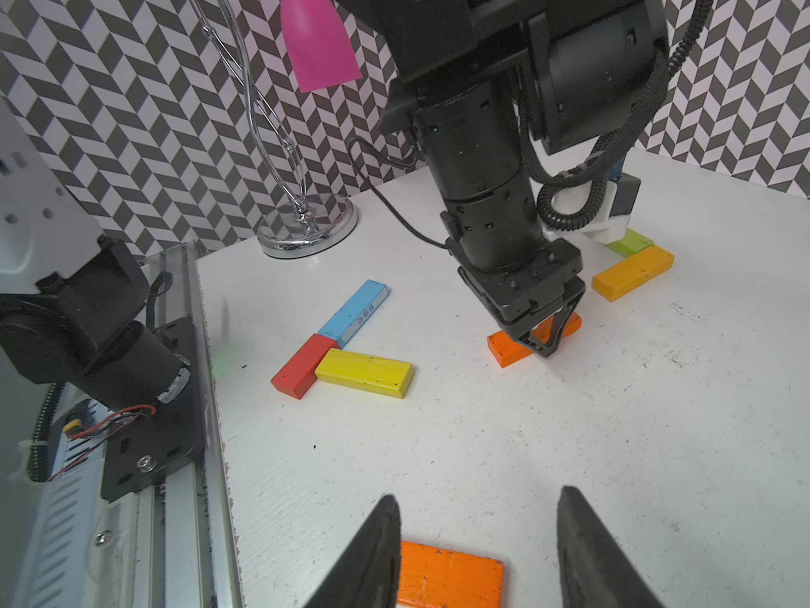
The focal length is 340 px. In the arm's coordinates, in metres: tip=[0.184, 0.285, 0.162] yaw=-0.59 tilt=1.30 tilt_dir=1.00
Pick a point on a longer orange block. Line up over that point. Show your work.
Longer orange block: pixel (450, 579)
Where the gripper would land: below the picture
Error right in the picture ≈ -0.017 m
Error up in the picture ≈ 0.014 m
Picture right, in the arm's axes = (cos(yaw), sin(yaw)) = (cos(-0.59), sin(-0.59)) = (0.831, -0.556)
Picture up, in the arm's axes = (-sin(yaw), cos(yaw)) = (0.556, 0.831)
Move = error right * picture right + error up * picture up = -0.017 * (0.831, -0.556) + 0.014 * (0.556, 0.831) = (-0.006, 0.021) m
Goal = tip + move = (0.184, 0.285) + (-0.006, 0.021) = (0.178, 0.306) m
Length of the move = sqrt((-0.006)^2 + 0.021^2) = 0.022 m
Already lined up (within 0.02 m)? 0.022 >= 0.02, so no
